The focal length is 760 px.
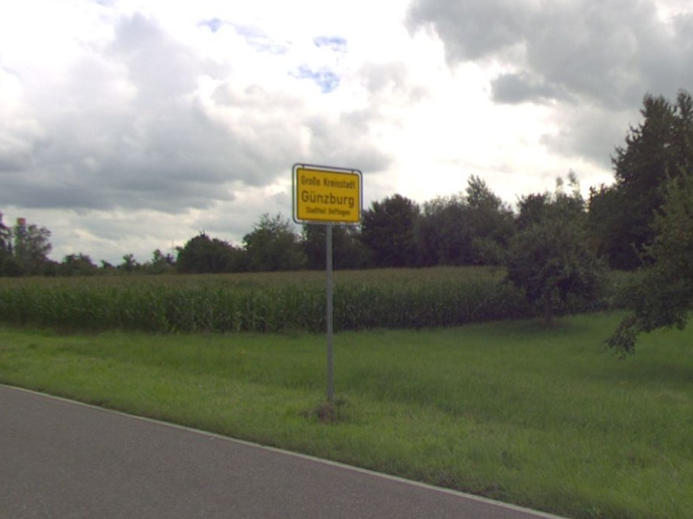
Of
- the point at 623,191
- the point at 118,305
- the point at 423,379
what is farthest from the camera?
the point at 623,191

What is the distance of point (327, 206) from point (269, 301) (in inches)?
789

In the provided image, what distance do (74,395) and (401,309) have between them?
2091 cm

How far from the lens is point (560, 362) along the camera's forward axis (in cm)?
1823

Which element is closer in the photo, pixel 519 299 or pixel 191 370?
pixel 191 370

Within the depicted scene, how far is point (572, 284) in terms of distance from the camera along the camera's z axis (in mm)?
31636

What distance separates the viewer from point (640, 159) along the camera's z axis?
167 ft

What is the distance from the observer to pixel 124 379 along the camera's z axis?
13.8 metres

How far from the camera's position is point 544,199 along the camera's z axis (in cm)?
7370

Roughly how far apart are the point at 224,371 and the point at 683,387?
8572 millimetres

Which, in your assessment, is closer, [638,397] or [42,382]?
[638,397]

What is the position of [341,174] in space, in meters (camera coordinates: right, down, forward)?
(-0.03, -1.01, 9.35)

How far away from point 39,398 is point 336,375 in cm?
432

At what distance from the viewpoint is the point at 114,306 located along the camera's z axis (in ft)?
95.9

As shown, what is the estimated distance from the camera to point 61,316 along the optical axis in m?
31.3

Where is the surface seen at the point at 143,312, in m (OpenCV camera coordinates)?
(-6.66, 1.74, 27.04)

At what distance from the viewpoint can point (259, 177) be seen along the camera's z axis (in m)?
8.93

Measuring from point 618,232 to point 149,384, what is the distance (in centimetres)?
4513

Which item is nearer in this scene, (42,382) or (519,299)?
(42,382)

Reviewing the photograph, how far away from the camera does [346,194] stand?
939 centimetres

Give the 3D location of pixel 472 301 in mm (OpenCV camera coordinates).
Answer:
(5637, 1807, 33407)

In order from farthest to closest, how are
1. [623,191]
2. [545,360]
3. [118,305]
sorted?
[623,191]
[118,305]
[545,360]

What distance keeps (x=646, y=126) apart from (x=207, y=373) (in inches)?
1755
